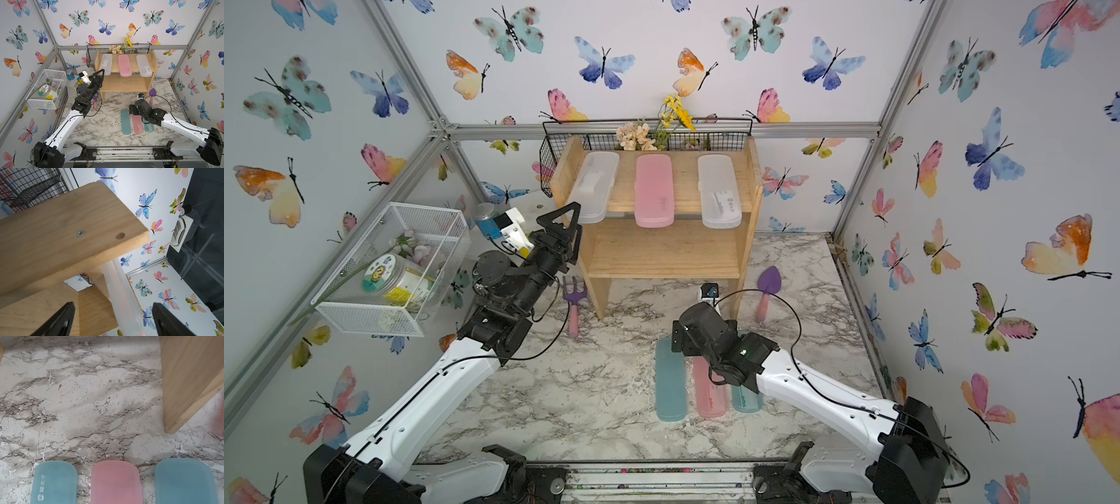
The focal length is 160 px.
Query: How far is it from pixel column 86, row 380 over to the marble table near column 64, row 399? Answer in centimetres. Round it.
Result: 6 centimetres
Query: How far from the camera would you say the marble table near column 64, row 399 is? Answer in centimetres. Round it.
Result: 32 centimetres
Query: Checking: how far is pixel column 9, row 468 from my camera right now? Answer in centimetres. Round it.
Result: 26 centimetres
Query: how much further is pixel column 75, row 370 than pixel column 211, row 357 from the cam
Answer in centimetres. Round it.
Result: 17 centimetres
